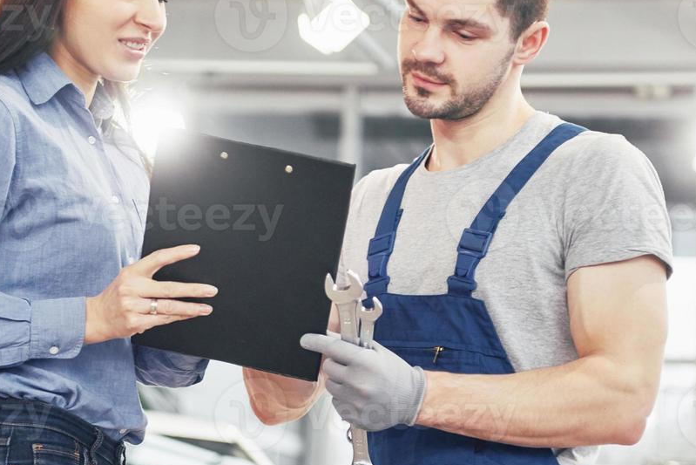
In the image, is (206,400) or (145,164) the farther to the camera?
(206,400)

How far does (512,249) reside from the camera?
1767mm

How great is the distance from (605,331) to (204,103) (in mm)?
7016

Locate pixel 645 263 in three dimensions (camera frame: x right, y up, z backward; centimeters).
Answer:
(37, -4, -169)

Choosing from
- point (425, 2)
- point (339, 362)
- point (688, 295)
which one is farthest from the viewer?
point (688, 295)

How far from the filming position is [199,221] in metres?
1.62

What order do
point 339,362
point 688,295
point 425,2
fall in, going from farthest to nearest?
point 688,295, point 425,2, point 339,362

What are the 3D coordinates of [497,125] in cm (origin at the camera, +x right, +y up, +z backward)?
(22, 15, -194)

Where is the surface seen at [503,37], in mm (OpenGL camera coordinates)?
(218, 274, -1894)

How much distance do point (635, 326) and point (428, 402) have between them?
27cm

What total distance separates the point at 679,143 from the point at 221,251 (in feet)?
22.2

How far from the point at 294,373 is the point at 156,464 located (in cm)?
274

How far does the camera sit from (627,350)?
166 cm

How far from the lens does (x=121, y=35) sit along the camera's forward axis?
5.81 feet

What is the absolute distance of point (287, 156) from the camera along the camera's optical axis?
1.63 m

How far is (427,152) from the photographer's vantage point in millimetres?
2085

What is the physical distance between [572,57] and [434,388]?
6.71m

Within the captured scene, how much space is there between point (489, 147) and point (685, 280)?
621 cm

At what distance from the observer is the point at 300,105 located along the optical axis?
8439 millimetres

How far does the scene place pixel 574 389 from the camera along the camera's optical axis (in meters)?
1.64

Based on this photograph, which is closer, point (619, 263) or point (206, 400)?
point (619, 263)

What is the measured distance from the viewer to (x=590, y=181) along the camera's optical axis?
1740 mm

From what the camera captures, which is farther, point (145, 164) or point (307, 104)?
point (307, 104)
